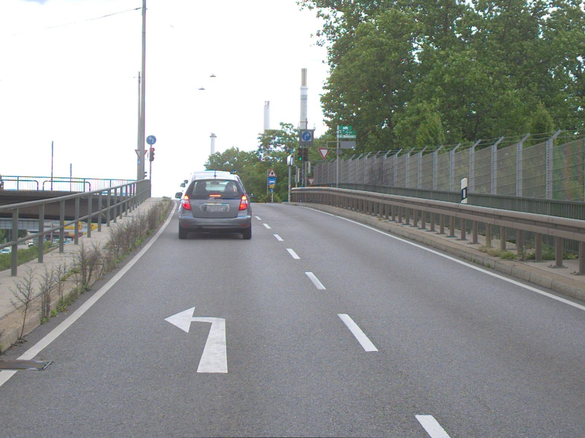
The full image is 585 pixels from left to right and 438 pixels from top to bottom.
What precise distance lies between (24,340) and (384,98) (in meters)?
51.4

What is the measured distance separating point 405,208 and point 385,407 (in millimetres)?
29637

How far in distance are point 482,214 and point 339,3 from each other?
43.3 metres

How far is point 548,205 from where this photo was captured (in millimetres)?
23803

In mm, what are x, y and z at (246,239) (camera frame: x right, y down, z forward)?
(-1092, 482, 29950)

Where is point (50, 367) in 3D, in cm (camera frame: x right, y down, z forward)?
(-202, 123, 1044)

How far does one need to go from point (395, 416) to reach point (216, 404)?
49.9 inches

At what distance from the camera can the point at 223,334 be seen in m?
12.7

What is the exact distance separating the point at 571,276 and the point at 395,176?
91.2 feet

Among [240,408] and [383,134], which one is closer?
[240,408]

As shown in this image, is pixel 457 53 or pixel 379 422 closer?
pixel 379 422

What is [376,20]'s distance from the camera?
7054cm

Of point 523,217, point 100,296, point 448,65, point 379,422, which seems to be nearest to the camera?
point 379,422

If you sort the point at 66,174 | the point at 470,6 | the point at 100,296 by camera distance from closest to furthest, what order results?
the point at 100,296 < the point at 470,6 < the point at 66,174

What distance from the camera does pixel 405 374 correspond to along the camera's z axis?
1032 cm

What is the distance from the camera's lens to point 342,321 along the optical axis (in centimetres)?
1408

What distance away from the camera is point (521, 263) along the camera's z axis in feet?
69.6

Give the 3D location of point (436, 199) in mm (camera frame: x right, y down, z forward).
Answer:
(4188, -576, 36432)

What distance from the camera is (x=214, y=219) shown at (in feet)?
96.8

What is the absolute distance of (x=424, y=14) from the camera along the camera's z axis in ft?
195

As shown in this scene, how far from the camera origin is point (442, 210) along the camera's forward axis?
31061 mm

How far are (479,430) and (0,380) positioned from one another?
152 inches

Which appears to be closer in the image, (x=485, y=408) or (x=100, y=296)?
(x=485, y=408)
